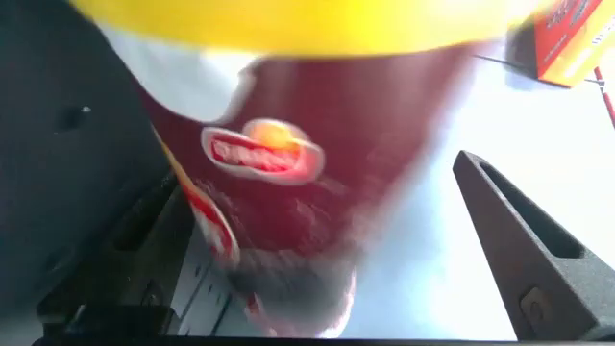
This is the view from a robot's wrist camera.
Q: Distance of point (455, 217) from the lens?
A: 24.9 cm
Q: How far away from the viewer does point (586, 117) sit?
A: 34.4 cm
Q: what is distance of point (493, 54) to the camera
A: 39.8 cm
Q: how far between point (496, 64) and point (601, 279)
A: 40.3 cm
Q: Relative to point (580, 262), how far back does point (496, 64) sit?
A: 32.1 cm
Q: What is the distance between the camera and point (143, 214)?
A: 8.6 cm
